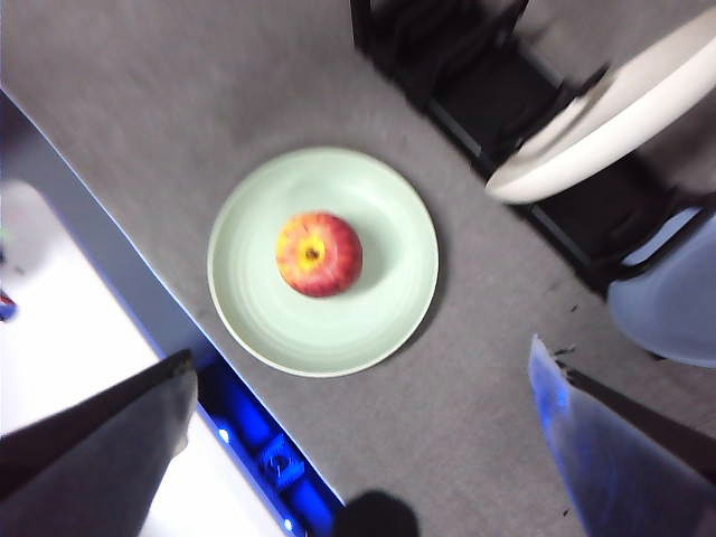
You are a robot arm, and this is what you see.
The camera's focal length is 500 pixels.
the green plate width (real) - 20 centimetres
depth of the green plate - 43 centimetres
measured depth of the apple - 39 centimetres
